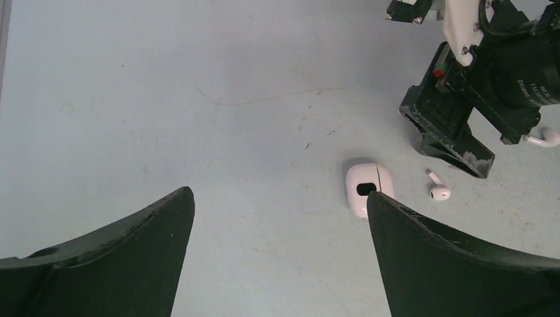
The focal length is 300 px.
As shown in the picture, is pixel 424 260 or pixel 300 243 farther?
pixel 300 243

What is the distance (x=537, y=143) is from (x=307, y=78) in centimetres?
25.3

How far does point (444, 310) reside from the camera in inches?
3.14

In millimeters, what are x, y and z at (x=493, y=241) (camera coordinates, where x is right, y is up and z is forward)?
(214, -83, 295)

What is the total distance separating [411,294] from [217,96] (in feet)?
0.96

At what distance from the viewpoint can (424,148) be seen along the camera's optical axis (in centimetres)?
29.1

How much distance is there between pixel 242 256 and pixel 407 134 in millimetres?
217

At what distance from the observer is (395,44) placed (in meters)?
0.35

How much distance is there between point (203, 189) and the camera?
0.32 metres

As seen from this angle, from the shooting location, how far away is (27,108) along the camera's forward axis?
1.150 ft

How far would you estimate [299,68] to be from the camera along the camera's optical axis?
0.35m

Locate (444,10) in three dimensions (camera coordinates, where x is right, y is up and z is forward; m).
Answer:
(0.103, 0.093, 0.188)

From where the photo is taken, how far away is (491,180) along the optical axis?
0.31 m

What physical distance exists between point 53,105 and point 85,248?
1.159 ft

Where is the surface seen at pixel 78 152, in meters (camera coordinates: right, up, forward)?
(-0.225, 0.007, 0.335)

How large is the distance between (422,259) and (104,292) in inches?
3.65

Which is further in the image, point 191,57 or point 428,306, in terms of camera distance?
point 191,57

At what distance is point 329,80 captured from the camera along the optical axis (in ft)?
1.12

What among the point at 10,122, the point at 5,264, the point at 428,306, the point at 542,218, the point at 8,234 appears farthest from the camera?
the point at 10,122

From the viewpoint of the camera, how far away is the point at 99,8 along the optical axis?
377mm

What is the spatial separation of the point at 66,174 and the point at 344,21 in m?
0.36

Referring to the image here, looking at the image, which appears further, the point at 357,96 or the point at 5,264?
the point at 357,96

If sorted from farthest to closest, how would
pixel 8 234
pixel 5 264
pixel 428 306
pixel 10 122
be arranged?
1. pixel 10 122
2. pixel 8 234
3. pixel 428 306
4. pixel 5 264
